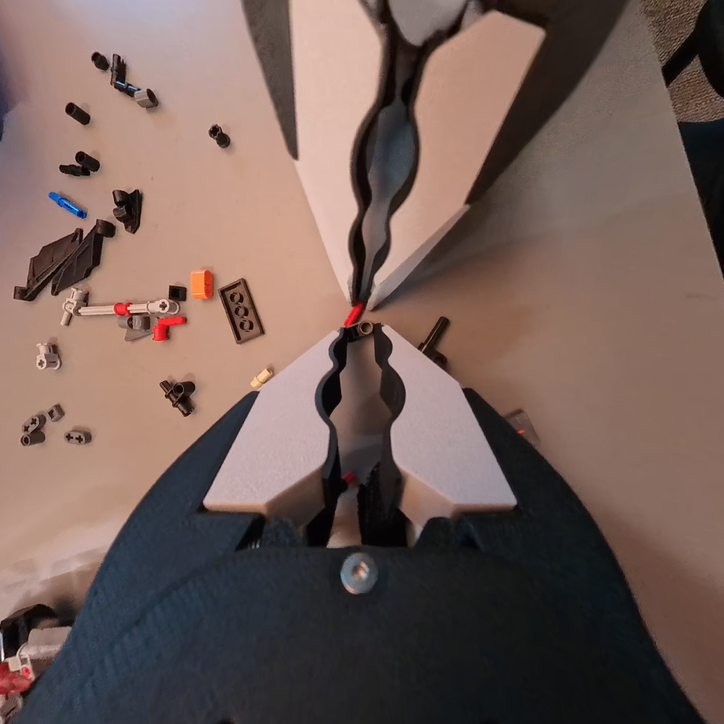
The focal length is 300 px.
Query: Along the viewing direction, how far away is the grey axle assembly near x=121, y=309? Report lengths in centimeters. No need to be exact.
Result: The grey axle assembly near x=121, y=309 sits about 17 centimeters away.
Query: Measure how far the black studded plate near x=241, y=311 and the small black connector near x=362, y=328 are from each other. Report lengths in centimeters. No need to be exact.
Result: Best guess: 7 centimeters.
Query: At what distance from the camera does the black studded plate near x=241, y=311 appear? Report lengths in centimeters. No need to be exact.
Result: Around 17 centimeters.
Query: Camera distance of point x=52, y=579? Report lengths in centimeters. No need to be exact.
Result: About 19 centimeters.
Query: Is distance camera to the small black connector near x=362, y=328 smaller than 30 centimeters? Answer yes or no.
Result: yes
